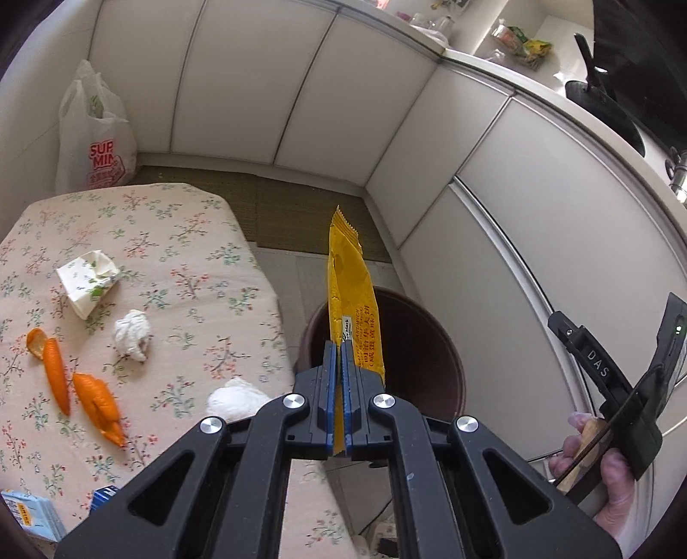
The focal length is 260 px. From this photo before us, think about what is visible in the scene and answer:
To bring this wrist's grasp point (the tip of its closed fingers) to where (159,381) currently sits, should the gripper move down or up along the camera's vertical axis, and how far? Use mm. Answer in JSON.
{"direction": "down", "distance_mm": 69}

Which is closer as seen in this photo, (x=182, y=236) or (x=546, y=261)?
(x=182, y=236)

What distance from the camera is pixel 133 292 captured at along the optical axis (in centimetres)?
26.4

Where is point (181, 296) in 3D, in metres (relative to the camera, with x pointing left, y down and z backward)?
(0.198, 0.016, -0.293)

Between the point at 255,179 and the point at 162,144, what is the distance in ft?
1.333

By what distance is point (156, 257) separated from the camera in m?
0.310

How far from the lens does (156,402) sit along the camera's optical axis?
0.209 meters

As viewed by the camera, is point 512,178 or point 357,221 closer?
point 512,178

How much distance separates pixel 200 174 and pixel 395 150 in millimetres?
746

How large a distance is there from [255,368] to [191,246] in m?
0.206

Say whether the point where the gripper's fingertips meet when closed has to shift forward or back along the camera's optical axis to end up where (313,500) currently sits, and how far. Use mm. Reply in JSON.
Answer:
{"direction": "forward", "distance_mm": 80}

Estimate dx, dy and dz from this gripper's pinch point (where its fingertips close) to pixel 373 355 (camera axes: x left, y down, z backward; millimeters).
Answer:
(-19, 4, -9)

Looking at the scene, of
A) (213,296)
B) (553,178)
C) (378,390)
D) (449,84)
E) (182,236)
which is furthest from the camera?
(449,84)

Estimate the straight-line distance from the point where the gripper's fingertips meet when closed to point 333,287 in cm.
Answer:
3.4

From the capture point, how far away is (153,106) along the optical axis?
56.0cm

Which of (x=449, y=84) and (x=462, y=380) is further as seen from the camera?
(x=449, y=84)

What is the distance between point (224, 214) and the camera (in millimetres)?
421

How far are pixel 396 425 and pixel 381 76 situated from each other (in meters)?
0.986

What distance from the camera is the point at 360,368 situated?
101mm

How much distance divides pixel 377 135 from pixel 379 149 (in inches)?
2.70

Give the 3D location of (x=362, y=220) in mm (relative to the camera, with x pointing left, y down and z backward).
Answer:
(-97, -263, -1065)

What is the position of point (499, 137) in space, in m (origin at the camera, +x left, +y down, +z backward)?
(-0.408, -0.372, -0.503)

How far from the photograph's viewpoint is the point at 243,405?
226mm

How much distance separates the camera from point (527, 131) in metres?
0.427

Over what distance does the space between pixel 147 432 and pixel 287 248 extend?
665mm

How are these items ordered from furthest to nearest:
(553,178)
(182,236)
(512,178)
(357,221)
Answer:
(357,221) > (512,178) > (553,178) > (182,236)

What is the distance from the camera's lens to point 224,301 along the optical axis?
32.1cm
